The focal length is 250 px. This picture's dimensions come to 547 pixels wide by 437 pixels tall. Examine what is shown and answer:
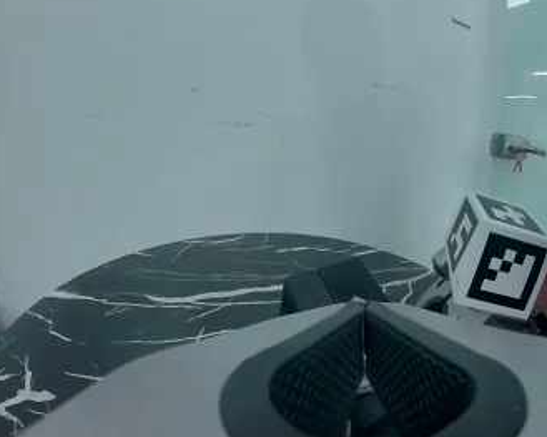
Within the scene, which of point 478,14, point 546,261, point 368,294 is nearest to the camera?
point 546,261

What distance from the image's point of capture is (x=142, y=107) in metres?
0.57

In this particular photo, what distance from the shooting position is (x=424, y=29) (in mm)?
518

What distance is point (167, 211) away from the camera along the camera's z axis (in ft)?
2.15

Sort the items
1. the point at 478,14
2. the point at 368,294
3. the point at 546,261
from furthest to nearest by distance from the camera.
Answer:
the point at 478,14 → the point at 368,294 → the point at 546,261

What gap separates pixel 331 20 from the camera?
0.52 metres

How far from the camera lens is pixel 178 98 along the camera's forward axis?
573 mm

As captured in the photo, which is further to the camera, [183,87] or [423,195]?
[423,195]

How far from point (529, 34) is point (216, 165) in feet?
4.24

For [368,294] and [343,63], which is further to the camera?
[343,63]

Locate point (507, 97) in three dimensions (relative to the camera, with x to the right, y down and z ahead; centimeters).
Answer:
(83.7, -45.0, 58.2)

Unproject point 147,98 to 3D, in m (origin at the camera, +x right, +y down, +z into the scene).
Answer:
(-0.314, -0.268, 0.569)

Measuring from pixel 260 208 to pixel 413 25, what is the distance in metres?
0.69

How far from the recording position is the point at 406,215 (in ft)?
2.31

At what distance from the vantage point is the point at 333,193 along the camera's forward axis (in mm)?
667

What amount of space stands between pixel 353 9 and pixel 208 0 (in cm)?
37.0

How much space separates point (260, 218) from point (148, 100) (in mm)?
396

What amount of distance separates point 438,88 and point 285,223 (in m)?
0.61

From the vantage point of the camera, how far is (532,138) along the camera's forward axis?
622mm

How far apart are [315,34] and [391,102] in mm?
279

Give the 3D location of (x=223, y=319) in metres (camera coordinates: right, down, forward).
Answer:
(-0.081, 0.154, 0.395)

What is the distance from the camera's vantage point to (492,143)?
638mm

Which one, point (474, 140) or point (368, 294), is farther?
point (474, 140)
